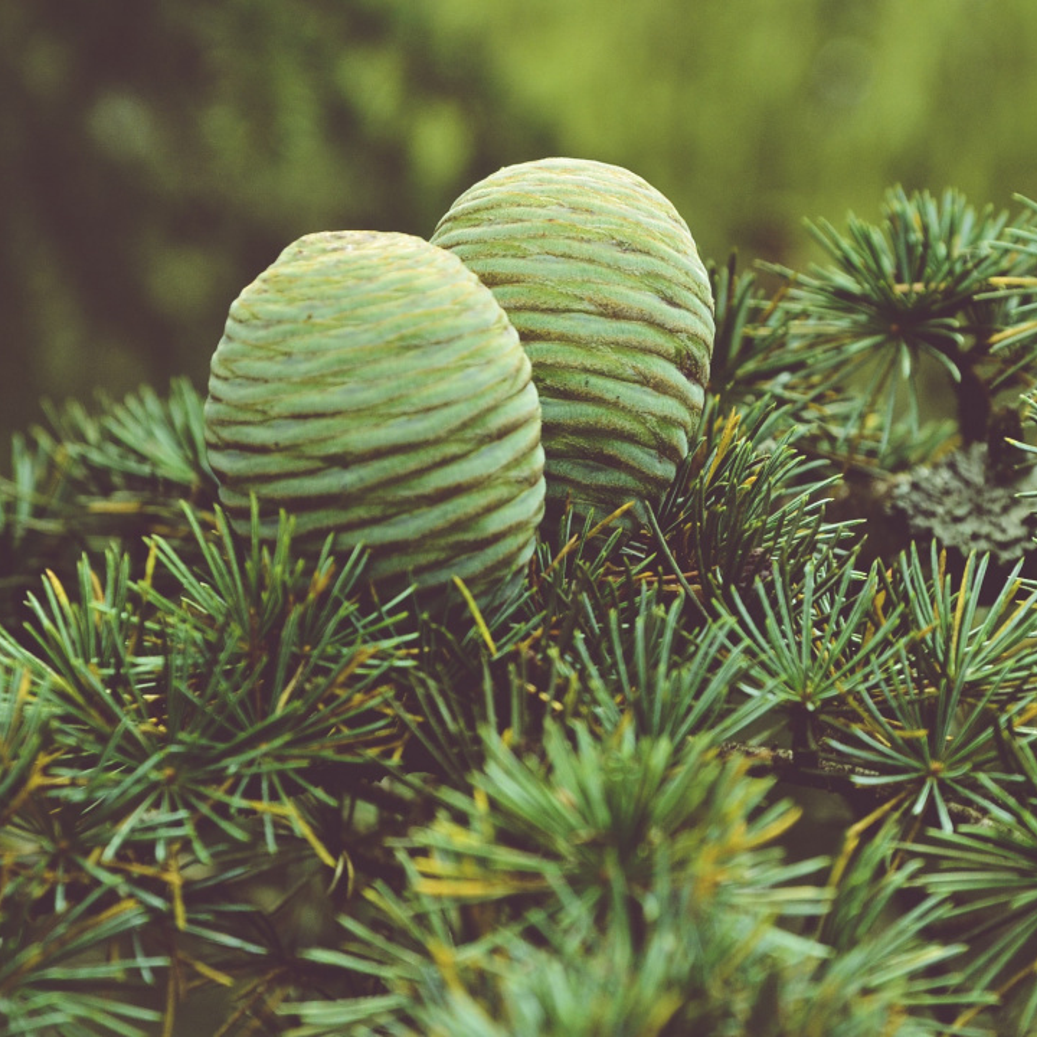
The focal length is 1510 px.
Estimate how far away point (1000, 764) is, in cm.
24.0
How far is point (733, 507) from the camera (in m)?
0.282
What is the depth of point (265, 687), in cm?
23.8
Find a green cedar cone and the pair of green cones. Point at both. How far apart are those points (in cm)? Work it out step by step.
Green cedar cone: pixel (382, 408), depth ≈ 24.0 cm
Pair of green cones: pixel (467, 373), depth ≈ 24.1 cm
Difference across the image ≈ 1.5 cm
Depth difference = 24.1 − 24.0 = 0.1 cm
Total distance = √(difference across the image² + depth difference²) = √(1.5² + 0.1²) = 1.5 cm
